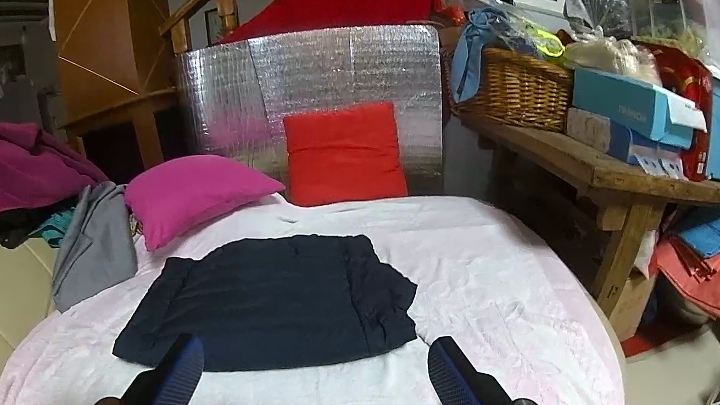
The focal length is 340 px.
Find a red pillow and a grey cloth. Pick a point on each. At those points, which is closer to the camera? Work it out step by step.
Red pillow: pixel (343, 157), depth: about 110.3 cm
Grey cloth: pixel (99, 237), depth: about 80.6 cm
Comparison: 80.6 < 110.3
Answer: grey cloth
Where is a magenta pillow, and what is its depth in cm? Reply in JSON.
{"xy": [197, 195], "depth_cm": 81.3}
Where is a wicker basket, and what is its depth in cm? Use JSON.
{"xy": [516, 88], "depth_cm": 69.8}
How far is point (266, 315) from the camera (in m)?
0.53
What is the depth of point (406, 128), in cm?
117.5
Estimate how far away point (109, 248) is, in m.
0.80
